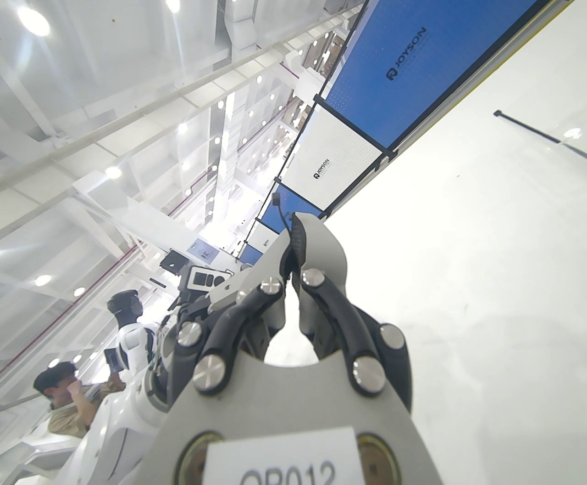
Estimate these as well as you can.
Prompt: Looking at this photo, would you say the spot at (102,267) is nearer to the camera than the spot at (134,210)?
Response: No.

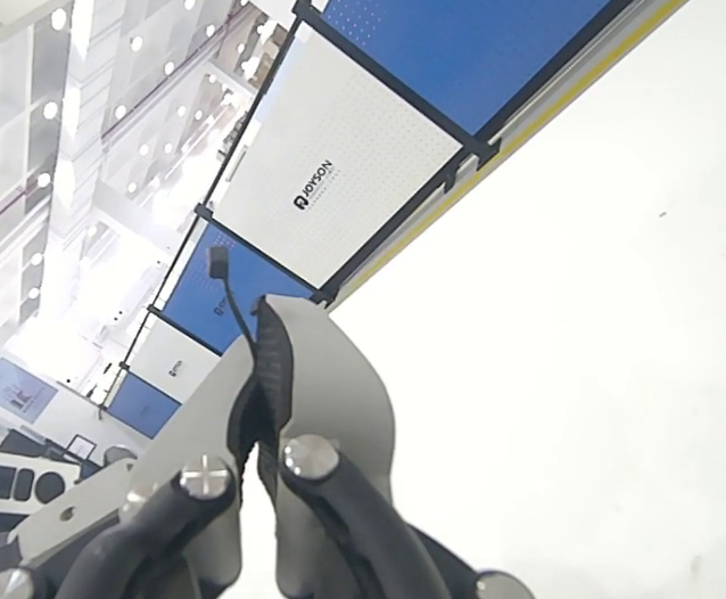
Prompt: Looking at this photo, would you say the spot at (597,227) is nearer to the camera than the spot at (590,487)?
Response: No.

